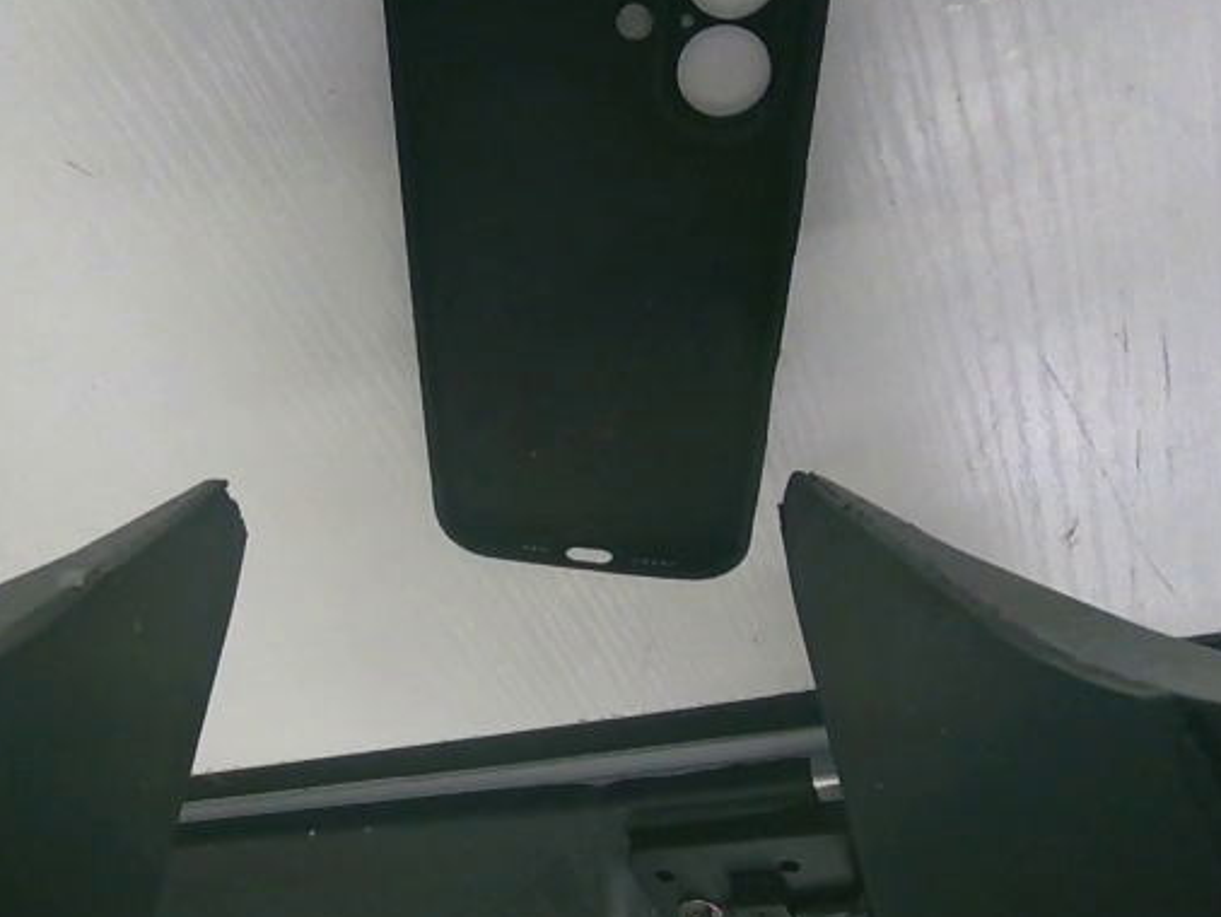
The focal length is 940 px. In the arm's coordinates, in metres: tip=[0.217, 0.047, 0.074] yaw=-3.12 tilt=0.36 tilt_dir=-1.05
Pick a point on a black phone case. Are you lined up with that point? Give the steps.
Black phone case: pixel (604, 228)
Where the gripper would land: (564, 320)
Offset right in the picture ≈ 0.007 m
Offset up in the picture ≈ 0.022 m
Picture right, in the arm's axes = (cos(yaw), sin(yaw)) = (cos(-3.12), sin(-3.12)) = (-1.000, -0.022)
Picture up, in the arm's axes = (-sin(yaw), cos(yaw)) = (0.022, -1.000)
Move = offset right · picture right + offset up · picture up = 0.007 · (-1.000, -0.022) + 0.022 · (0.022, -1.000) = (-0.007, -0.022) m
Goal = tip + move = (0.217, 0.047) + (-0.007, -0.022) = (0.210, 0.025) m
Length of the move = √((-0.007)² + (-0.022)²) = 0.023 m
Lined up (within 0.02 m)? 0.023 ≥ 0.02, so no
